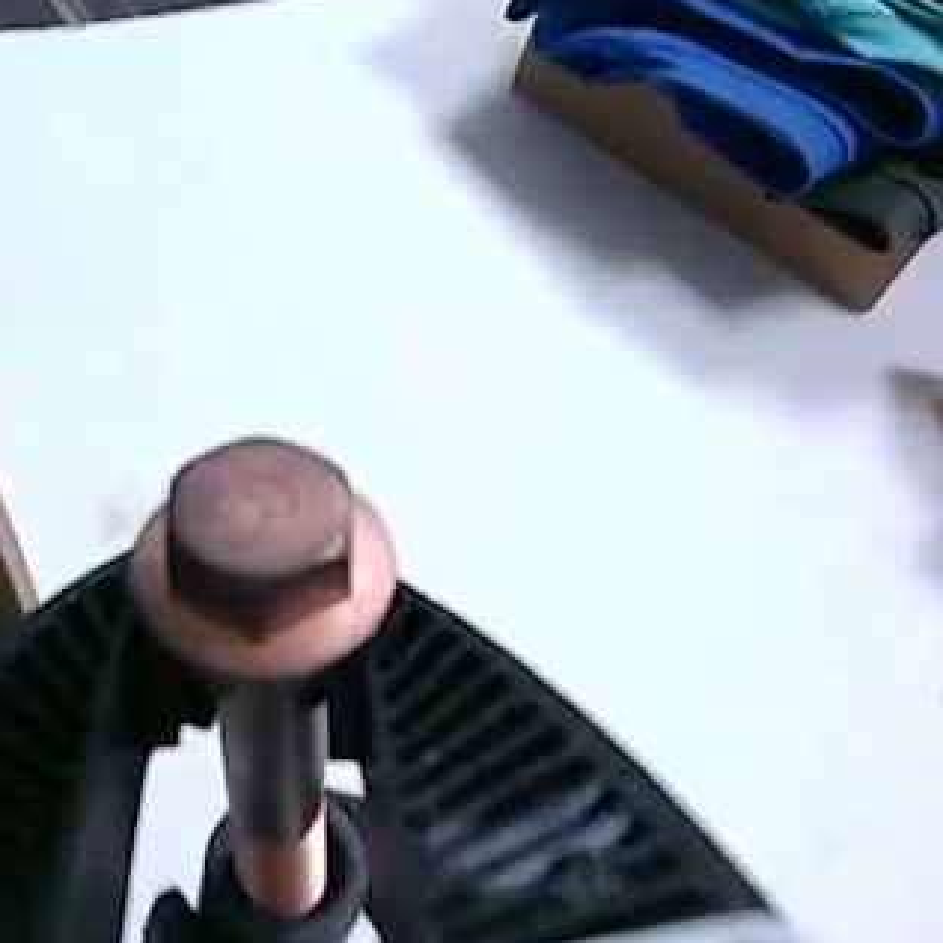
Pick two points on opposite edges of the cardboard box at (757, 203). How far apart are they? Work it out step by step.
True size: about 13.6 cm
Edge pixels: (522, 61), (889, 283)
Apparent size = sqrt((889 - 522)^2 + (283 - 61)^2) = 429 px
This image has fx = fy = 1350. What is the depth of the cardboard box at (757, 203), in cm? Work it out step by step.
Depth = focal length * true size / apparent size = 1350 * 13.6 / 429 = 42.8 cm
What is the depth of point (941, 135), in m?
0.39
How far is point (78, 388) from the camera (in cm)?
33.1
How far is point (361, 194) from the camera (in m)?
0.41
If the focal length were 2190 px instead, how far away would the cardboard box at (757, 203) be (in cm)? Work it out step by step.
Depth = focal length * true size / apparent size = 2190 * 13.6 / 429 = 69.4 cm
